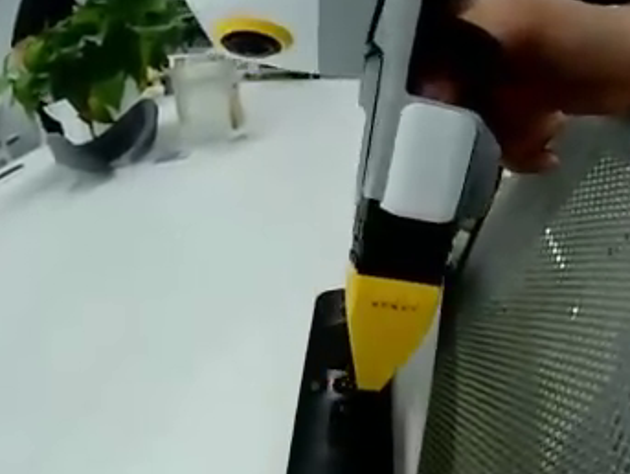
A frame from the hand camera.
Tell me how far into the scene the black remote control at (331, 445) sits, measured from the camera. In centimetres, please.
approximately 11.3 cm
What is the distance between the camera and the spot at (65, 179) (centimetres)?
approximately 53.6 cm
The white table at (65, 401) is how far from the spot at (65, 179) (centimetres)?
approximately 49.8 cm
How much distance separates the camera from the potted green plant at (90, 63) (centimetres)?
approximately 46.8 cm
What's the depth of the white table at (65, 401) in this frame (centimetres)?
approximately 16.2 cm
Determine whether the spot at (32, 190) or the spot at (111, 452) is closer to the camera.
the spot at (111, 452)
If I drew a straight line from the potted green plant at (90, 63) to the black remote control at (331, 445), how long would it be (centimetres)?
approximately 59.5 cm
For this image, is the spot at (250, 217) less than 40 cm away from the camera? Return a boolean.
true
